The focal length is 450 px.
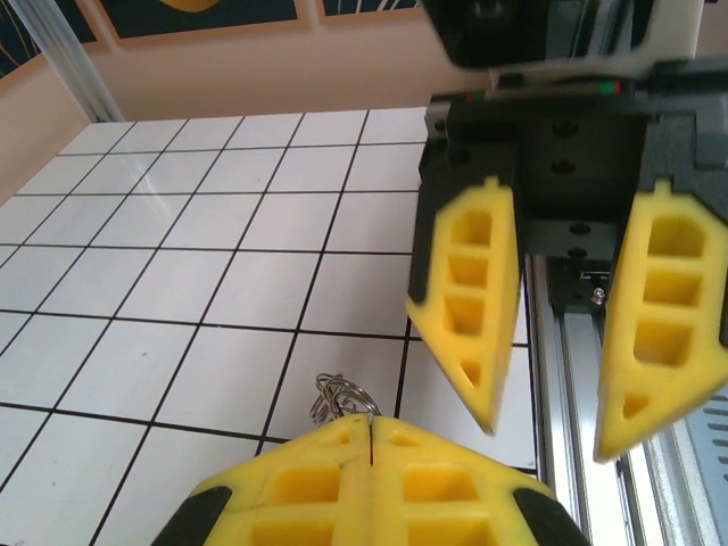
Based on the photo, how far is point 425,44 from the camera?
2.089 ft

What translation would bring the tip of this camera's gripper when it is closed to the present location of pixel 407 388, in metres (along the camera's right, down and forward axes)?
(0.035, 0.055, 0.261)

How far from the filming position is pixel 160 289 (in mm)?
471

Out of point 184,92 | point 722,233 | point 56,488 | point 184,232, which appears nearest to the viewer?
point 722,233

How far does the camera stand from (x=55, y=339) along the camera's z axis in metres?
0.45

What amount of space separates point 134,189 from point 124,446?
1.237 ft

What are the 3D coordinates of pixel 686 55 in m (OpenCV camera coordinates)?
(0.083, -0.057, 0.115)

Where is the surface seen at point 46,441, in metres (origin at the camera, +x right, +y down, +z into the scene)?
(-0.262, 0.138, 0.370)

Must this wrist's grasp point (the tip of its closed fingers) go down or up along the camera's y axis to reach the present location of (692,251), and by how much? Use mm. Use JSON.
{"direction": "up", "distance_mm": 40}

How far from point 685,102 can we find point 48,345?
525mm

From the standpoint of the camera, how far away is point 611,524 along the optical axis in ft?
0.89

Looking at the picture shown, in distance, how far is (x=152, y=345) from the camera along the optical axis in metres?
0.42

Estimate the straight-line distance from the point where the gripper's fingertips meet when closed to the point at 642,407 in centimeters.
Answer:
6.1

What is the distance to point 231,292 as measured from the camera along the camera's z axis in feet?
1.48

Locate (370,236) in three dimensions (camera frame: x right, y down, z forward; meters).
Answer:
(0.009, -0.042, 0.476)

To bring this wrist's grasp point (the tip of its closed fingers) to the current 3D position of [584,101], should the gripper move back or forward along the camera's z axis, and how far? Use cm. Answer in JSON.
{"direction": "forward", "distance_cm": 2.7}

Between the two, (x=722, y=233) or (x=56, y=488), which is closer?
(x=722, y=233)

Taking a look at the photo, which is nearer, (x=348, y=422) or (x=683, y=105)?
(x=348, y=422)

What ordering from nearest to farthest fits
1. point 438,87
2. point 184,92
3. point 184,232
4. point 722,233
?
1. point 722,233
2. point 184,232
3. point 438,87
4. point 184,92

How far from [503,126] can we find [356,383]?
272 mm

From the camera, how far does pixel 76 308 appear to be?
47.0 cm

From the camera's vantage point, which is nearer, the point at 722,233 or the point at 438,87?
the point at 722,233

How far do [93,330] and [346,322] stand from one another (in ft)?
0.84

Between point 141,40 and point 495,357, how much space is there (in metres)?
0.82

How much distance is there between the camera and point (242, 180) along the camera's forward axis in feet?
1.92

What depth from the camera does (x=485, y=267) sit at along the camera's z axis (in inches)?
4.70

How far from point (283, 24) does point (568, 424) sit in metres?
0.64
